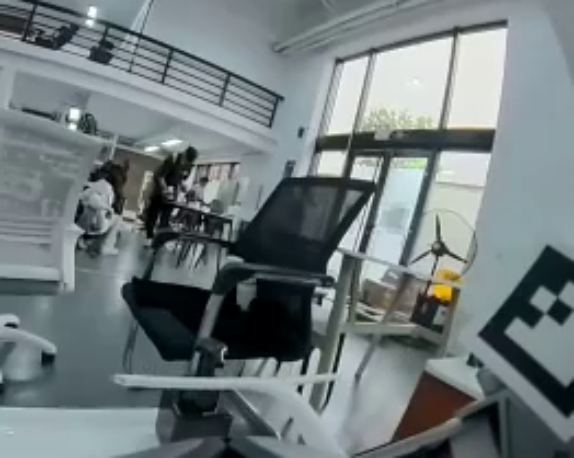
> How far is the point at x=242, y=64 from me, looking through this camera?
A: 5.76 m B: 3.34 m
A
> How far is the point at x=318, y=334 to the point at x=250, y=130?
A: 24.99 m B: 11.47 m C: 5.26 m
C
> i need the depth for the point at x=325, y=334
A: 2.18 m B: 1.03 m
B
